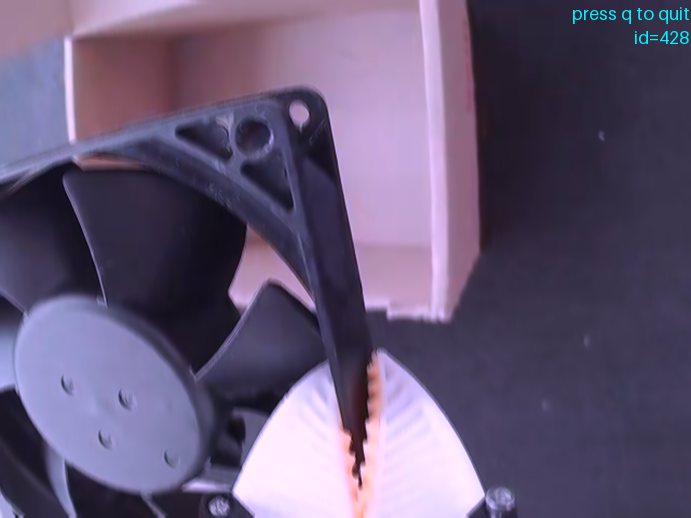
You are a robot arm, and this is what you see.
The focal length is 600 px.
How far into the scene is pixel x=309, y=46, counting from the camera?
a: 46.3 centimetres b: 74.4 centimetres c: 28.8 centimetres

c

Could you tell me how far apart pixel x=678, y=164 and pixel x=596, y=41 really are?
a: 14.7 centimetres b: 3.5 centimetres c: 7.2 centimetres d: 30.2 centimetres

c

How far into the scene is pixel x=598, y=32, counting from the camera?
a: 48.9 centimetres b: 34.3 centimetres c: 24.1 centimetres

c

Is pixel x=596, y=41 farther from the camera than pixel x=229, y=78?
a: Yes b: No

b

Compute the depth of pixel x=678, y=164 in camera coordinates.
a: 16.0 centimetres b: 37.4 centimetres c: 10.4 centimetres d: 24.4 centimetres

d

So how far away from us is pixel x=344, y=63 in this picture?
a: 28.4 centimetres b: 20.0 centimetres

a

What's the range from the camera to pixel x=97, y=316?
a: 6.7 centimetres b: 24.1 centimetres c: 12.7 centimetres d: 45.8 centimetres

c

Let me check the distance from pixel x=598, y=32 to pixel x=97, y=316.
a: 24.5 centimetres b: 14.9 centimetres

a

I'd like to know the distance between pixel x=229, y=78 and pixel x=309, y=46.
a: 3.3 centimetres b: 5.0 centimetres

b

